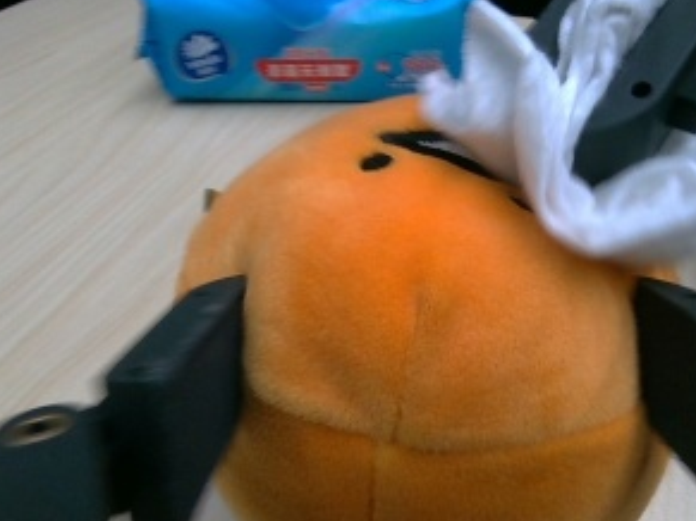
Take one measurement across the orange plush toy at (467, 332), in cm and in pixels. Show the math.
Physical size ~ 6.1 cm
Edge pixels: (248, 371), (630, 304)
Size in pixels = sqrt((630 - 248)**2 + (371 - 304)**2) = 388 px
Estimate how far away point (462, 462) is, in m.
0.073
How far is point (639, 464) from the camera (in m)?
0.082
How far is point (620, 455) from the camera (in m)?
0.079
